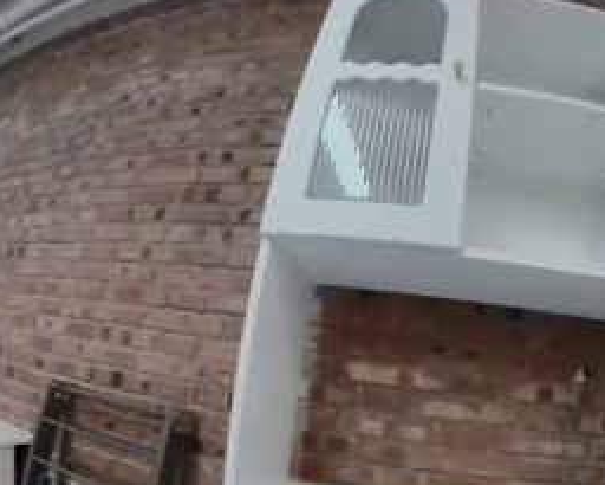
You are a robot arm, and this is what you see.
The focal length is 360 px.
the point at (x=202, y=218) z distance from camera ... 105.3 centimeters
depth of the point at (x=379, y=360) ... 75.2 centimeters
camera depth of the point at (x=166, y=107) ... 129.0 centimeters
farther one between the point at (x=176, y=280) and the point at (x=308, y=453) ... the point at (x=176, y=280)
